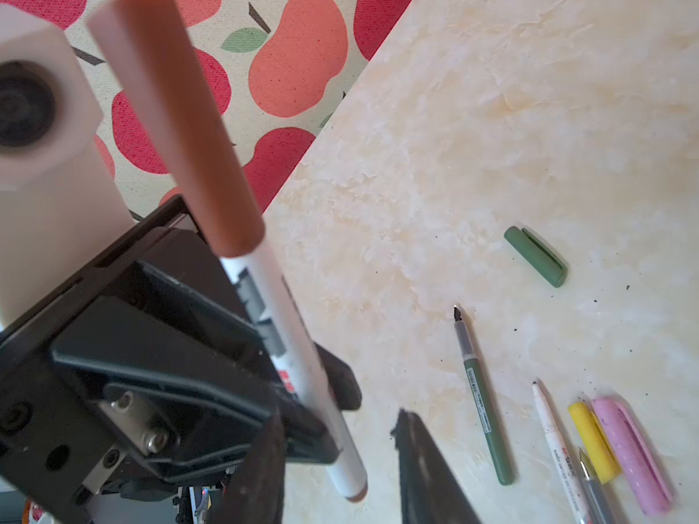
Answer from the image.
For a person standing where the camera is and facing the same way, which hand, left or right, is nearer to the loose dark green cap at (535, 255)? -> Right.
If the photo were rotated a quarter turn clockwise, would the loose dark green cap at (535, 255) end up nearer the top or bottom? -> Bottom.
